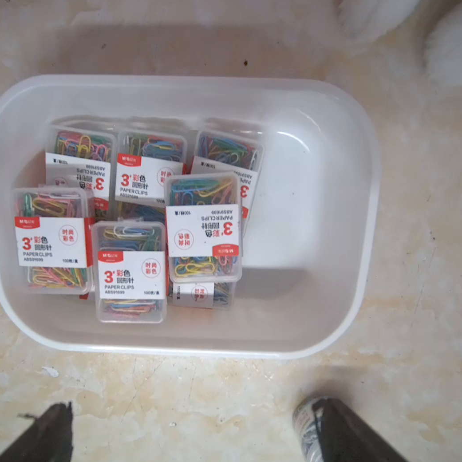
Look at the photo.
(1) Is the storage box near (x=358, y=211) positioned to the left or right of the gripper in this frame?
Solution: Right
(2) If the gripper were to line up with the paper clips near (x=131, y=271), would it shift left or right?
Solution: Left
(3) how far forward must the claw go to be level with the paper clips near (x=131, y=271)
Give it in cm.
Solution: Roughly 11.9 cm
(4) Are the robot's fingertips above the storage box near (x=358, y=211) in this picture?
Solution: Nope
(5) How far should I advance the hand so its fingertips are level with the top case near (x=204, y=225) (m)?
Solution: Roughly 0.128 m
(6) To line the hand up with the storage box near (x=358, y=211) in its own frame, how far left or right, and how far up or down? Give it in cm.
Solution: Right by 10.8 cm, up by 2.5 cm
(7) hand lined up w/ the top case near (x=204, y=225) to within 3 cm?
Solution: Yep
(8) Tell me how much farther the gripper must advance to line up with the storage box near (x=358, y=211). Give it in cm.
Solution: Roughly 12.7 cm
